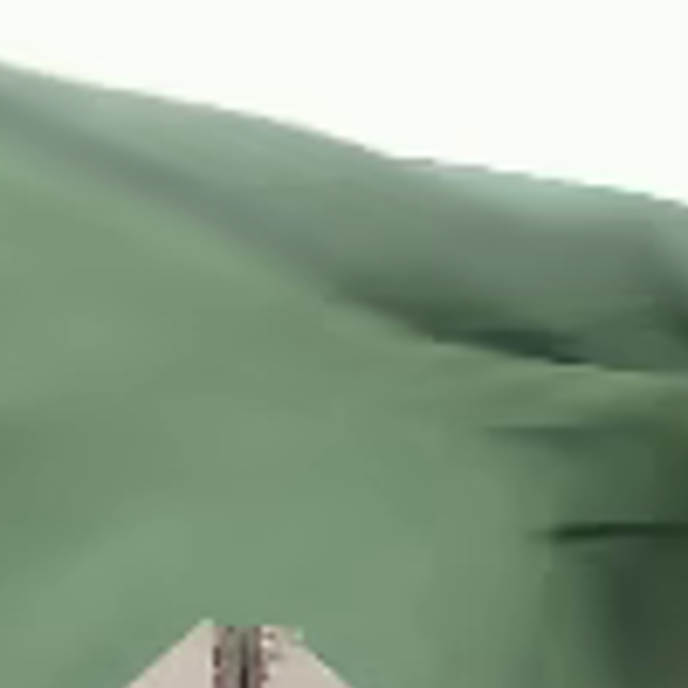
1. Estimate the camera's range to the spot at x=430, y=3. Use centimetres.
Around 39.6 cm.
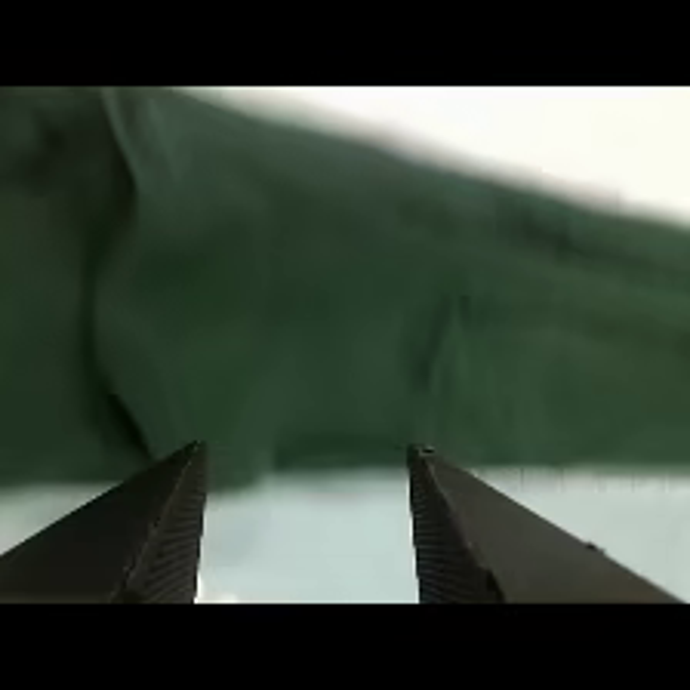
2. Estimate the camera's range to the spot at x=605, y=506. Use centimetres.
Around 46.4 cm.
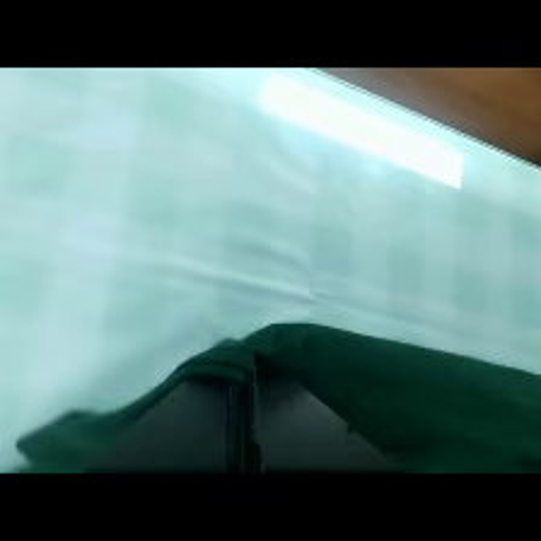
3. Estimate the camera's range to the spot at x=230, y=208. Use centimetres.
Around 45.2 cm.
